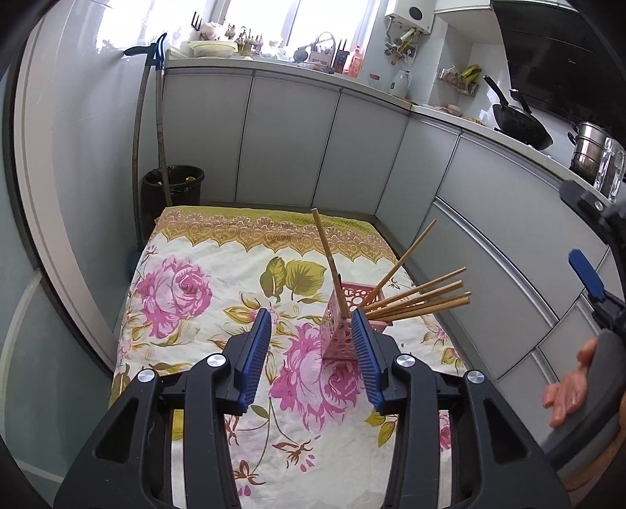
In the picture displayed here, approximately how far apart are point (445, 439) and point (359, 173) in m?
1.213

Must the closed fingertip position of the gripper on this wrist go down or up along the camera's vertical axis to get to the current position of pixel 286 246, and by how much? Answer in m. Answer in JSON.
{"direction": "up", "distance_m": 0.058}

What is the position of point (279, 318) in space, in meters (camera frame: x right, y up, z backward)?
(-0.057, -0.103, -0.392)

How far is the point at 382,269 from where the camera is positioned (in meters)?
0.565

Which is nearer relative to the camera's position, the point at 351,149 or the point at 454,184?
the point at 454,184

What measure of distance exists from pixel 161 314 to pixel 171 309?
21mm

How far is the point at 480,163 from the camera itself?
69.5 centimetres

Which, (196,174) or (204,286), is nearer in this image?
(204,286)

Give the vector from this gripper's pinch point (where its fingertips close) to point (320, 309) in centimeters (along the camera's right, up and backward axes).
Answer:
(1.3, -6.1, -29.6)

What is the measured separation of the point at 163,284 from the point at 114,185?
0.461m

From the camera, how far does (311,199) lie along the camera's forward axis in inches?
49.41

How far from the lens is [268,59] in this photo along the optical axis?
1159mm

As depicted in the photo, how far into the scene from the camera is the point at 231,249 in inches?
19.11

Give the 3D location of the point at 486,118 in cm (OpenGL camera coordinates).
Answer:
(109.7, 87.3, -104.5)

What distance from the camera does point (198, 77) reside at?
28.42 inches

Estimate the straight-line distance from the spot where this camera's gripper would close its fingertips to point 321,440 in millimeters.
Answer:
226

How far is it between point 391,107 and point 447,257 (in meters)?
0.781

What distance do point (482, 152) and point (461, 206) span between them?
0.240 meters

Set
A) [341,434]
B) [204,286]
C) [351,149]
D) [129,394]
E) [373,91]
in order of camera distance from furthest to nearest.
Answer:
[351,149] > [373,91] > [204,286] > [341,434] > [129,394]

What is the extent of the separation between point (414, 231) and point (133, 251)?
1219 millimetres

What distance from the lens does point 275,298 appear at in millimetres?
422

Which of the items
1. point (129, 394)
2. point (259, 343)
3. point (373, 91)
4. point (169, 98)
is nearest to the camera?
point (129, 394)

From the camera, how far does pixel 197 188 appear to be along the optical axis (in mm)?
828

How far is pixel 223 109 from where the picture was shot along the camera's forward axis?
85.2 centimetres

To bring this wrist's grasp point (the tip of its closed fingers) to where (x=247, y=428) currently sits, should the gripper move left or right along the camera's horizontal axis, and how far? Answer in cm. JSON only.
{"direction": "left", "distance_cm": 8.0}

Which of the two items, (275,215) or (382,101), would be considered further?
(382,101)

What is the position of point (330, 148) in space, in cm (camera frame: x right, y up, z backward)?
(8.2, 52.3, -109.7)
